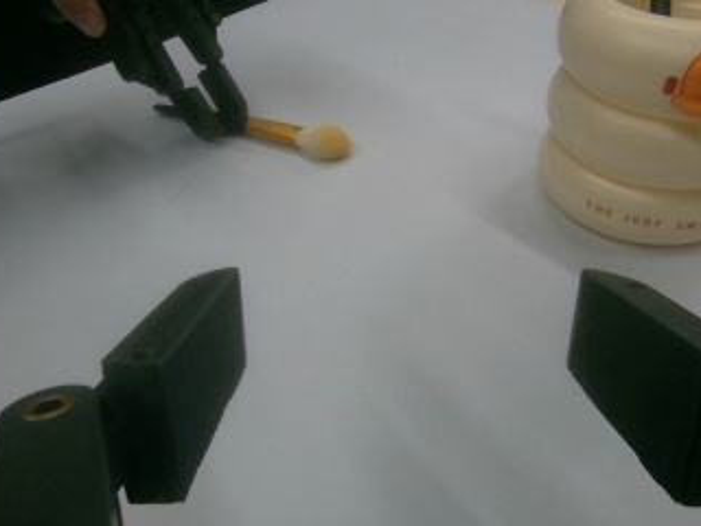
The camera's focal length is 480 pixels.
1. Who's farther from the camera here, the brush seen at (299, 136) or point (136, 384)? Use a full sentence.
In terms of distance to the camera, between the brush seen at (299, 136) and point (136, 384) the larger belongs to the brush seen at (299, 136).
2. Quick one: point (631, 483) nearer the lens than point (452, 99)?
Yes
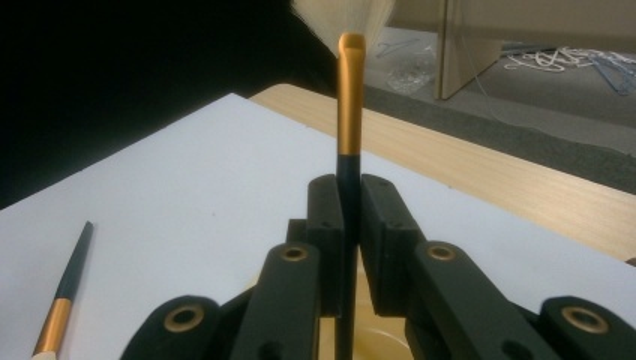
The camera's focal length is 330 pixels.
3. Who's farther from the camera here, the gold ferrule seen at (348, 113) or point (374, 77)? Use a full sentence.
In terms of distance to the camera, between the gold ferrule seen at (348, 113) and point (374, 77) the larger belongs to point (374, 77).
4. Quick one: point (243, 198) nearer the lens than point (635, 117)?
Yes
